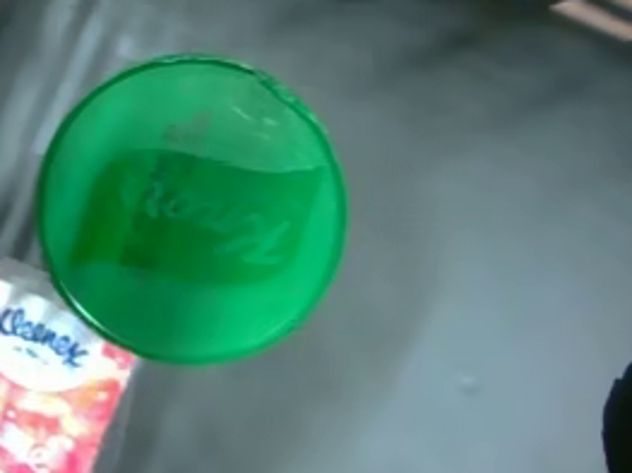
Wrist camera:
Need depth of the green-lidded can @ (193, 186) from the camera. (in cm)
The green-lidded can @ (193, 186) sits about 16.2 cm away.
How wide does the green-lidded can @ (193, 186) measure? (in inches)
Around 2.5 in, I'd say.
